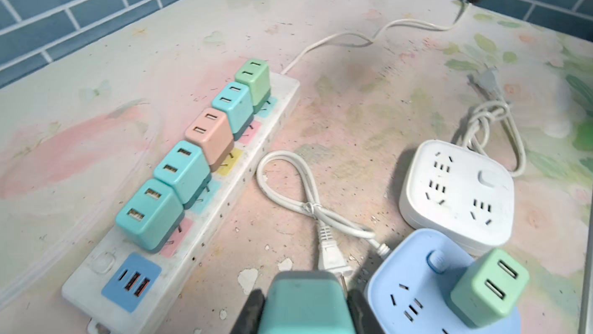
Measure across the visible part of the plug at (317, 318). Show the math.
Actual size: about 2.4 cm
Edge pixels: (260, 318), (351, 318)
Apparent size = 351 - 260 = 91 px
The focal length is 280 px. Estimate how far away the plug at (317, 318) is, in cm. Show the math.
Depth = focal length * actual size / apparent size = 280 * 2.4 / 91 = 7.4 cm
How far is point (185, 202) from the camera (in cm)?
25.7
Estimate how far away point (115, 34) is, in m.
0.499
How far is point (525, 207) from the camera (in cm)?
30.7
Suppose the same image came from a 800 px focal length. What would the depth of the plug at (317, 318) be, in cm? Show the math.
Depth = focal length * actual size / apparent size = 800 * 2.4 / 91 = 21.1 cm
